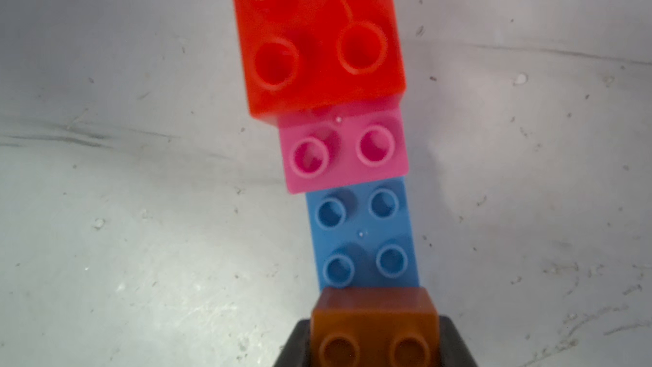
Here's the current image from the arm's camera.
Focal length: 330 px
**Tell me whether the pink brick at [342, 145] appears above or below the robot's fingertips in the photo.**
above

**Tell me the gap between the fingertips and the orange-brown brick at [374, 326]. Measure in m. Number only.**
0.021

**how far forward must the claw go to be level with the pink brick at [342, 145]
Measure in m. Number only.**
0.011

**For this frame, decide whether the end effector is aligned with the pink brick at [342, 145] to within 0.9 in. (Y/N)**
N

